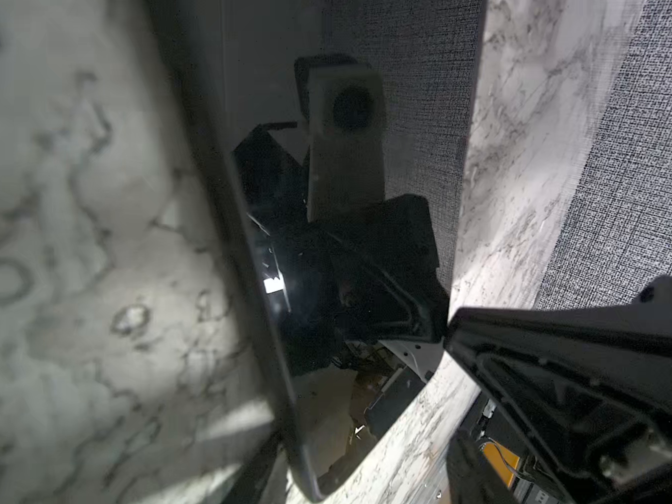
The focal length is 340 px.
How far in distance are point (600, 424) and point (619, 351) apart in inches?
1.04

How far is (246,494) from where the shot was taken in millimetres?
76

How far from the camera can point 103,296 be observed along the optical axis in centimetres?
5.1

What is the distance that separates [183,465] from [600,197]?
2.275 feet

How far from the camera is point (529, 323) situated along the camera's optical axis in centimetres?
11.5

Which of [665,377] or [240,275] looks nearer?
[240,275]

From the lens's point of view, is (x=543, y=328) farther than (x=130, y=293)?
Yes

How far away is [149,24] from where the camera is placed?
0.045 m

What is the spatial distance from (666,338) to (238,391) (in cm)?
13.4

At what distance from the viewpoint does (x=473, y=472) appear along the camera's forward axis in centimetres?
7.2

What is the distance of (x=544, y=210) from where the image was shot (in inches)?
13.24

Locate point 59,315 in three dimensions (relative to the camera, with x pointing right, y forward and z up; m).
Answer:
(-0.037, 0.048, -0.008)

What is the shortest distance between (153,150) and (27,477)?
4.7 centimetres

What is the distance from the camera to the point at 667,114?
0.471 metres

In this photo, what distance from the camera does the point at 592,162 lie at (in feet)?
1.781

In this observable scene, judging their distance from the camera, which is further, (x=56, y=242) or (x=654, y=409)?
(x=654, y=409)

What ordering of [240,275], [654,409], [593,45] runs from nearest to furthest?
1. [240,275]
2. [654,409]
3. [593,45]

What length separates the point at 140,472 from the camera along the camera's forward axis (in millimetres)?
65

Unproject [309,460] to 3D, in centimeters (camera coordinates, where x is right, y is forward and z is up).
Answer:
(-0.7, 9.4, -5.5)

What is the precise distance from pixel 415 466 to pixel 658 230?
1.839 ft

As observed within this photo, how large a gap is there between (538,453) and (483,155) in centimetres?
11.6

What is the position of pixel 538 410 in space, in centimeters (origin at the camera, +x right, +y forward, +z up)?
(7.8, 12.1, -5.7)

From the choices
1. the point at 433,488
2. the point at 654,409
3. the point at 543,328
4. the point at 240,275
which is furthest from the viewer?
the point at 433,488
